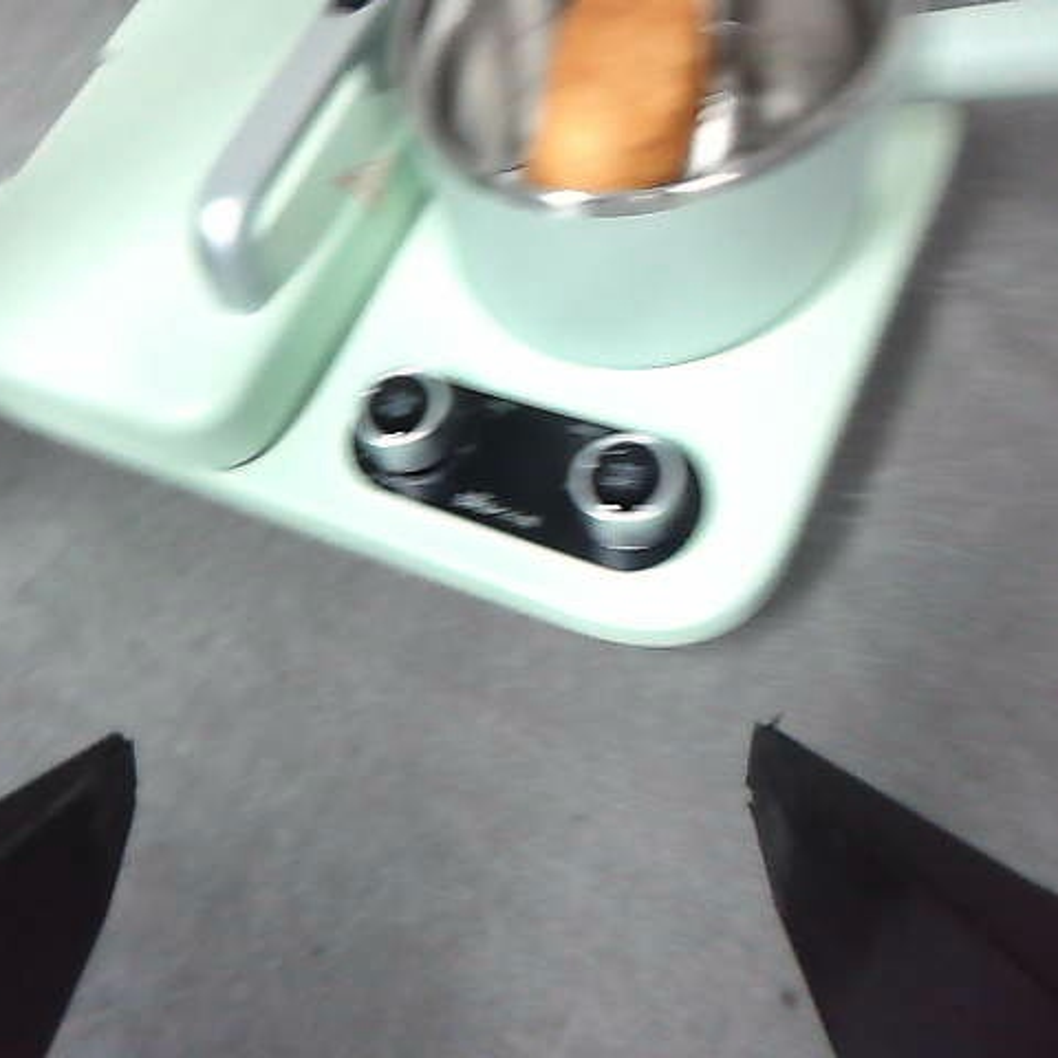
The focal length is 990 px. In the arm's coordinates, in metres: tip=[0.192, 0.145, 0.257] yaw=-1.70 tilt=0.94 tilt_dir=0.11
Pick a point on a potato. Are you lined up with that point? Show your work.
Potato: at (618, 89)
Spot straight below the gripper: (665, 977)
Error right in the image: about 0.027 m (measured in the arm's xy plane; from this camera angle, the point appears left of the landing spot)
Error up in the image: about 0.230 m
Image right, in the arm's axes = (cos(yaw), sin(yaw)) = (cos(-1.70), sin(-1.70)) = (-0.129, -0.992)
Image up, in the arm's axes = (-sin(yaw), cos(yaw)) = (0.992, -0.129)
Move = error right * image right + error up * image up = 0.027 * (-0.129, -0.992) + 0.230 * (0.992, -0.129) = (0.225, -0.056) m
New position = tip + move = (0.192, 0.145) + (0.225, -0.056) = (0.417, 0.089) m
Distance to move = sqrt(0.225^2 + (-0.056)^2) = 0.232 m
Lined up (within 0.02 m)? 0.232 >= 0.02, so no
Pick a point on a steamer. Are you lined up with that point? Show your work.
Steamer: at (653, 243)
Spot straight below the gripper: (665, 977)
Error right in the image: about 0.030 m
Error up in the image: about 0.184 m
Image right, in the arm's axes = (cos(yaw), sin(yaw)) = (cos(-1.70), sin(-1.70)) = (-0.129, -0.992)
Image up, in the arm's axes = (-sin(yaw), cos(yaw)) = (0.992, -0.129)
Move = error right * image right + error up * image up = 0.030 * (-0.129, -0.992) + 0.184 * (0.992, -0.129) = (0.179, -0.053) m
New position = tip + move = (0.192, 0.145) + (0.179, -0.053) = (0.371, 0.092) m
Distance to move = sqrt(0.179^2 + (-0.053)^2) = 0.187 m
Lined up (within 0.02 m)? 0.187 >= 0.02, so no
